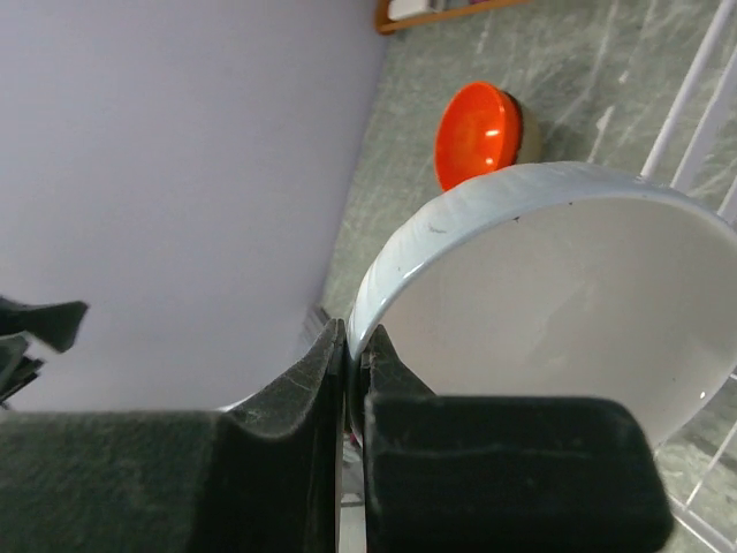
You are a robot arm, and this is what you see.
**Question:** checking depth order, point 708,316 or point 276,65 nearer the camera?
**Answer:** Closer: point 708,316

**Question:** Work out how far point 427,304 is from the camera's viewpoint. Report lengths in metres. A rough figure will do.
**Answer:** Estimated at 0.16 meters.

**Question:** distance camera point 158,226
Report lengths in metres. A rough figure will do.
**Answer:** 0.77 meters.

**Question:** Of the two, point 663,266 and point 24,255, which is closest to the camera?
**Answer:** Pretty sure it's point 663,266.

**Question:** Give me the direct distance from point 158,226 to point 24,255. Report lengths in metres. A rough figure will do.
**Answer:** Straight line: 0.20 meters.

**Question:** Find the distance between point 404,353 and the camera. Report lengths in metres. A rough figure will do.
**Answer:** Roughly 0.16 meters from the viewpoint.

